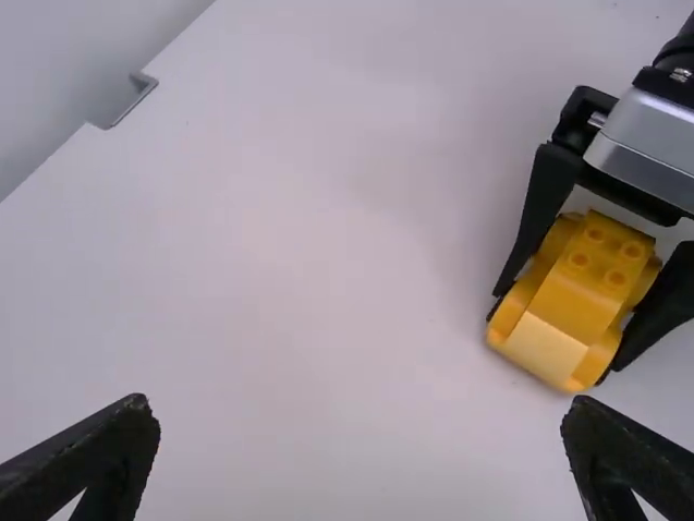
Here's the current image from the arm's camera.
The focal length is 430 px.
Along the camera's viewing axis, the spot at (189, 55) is 40cm out.
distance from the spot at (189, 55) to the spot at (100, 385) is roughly 30cm
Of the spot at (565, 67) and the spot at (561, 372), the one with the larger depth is the spot at (565, 67).
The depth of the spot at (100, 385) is 26cm.
